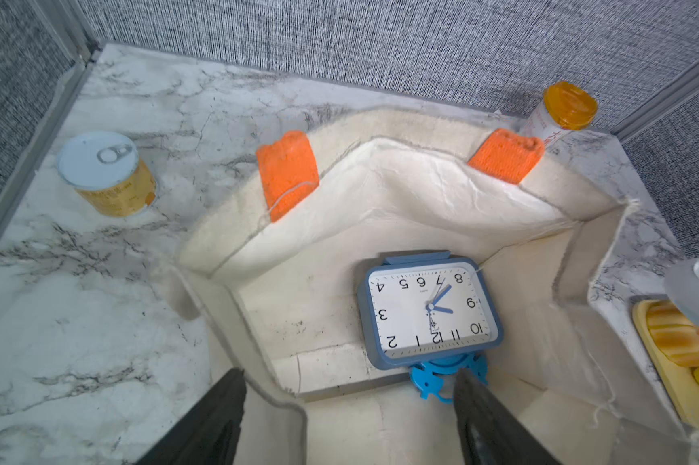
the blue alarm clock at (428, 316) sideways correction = 9.0cm right
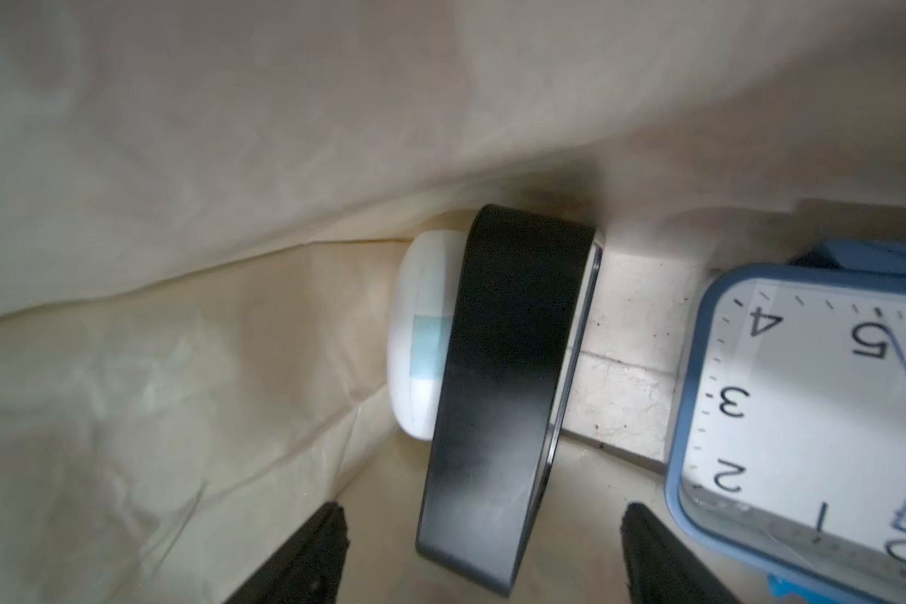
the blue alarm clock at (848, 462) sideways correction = 11.7cm right
